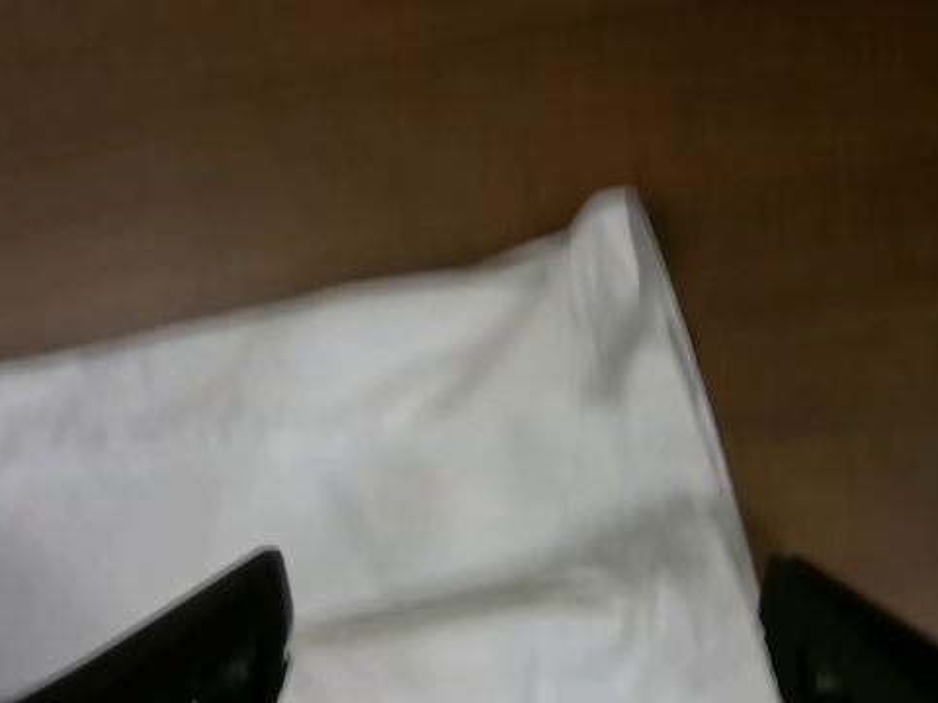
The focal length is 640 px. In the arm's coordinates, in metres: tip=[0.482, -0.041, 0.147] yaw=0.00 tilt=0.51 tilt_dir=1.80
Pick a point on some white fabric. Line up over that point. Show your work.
White fabric: pixel (434, 428)
Spot straight below the gripper: (590, 464)
Offset right in the image ~ -0.063 m
Offset up in the image ~ 0.013 m
Image right, in the arm's axes = (cos(yaw), sin(yaw)) = (cos(0.00), sin(0.00)) = (1.000, 0.000)
Image up, in the arm's axes = (-sin(yaw), cos(yaw)) = (0.000, 1.000)
Move = offset right * image right + offset up * image up = -0.063 * (1.000, 0.000) + 0.013 * (0.000, 1.000) = (-0.063, 0.013) m
Target = tip + move = (0.482, -0.041) + (-0.063, 0.013) = (0.419, -0.028) m
Length of the move = sqrt((-0.063)**2 + 0.013**2) = 0.064 m
Lined up already (within 0.02 m)? 0.064 >= 0.02, so no
